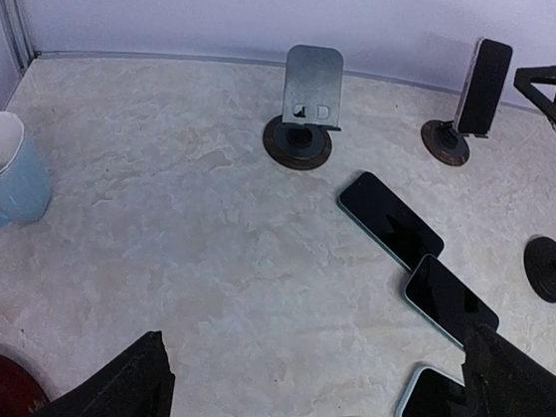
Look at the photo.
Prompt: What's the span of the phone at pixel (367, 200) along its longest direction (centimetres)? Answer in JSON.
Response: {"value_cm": 12.8}

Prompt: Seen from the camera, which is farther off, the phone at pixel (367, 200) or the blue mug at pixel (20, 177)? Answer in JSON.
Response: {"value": "phone"}

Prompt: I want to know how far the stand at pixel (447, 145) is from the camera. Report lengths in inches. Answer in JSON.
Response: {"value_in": 21.3}

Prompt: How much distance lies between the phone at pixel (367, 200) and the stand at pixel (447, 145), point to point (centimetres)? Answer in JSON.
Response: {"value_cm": 19.8}

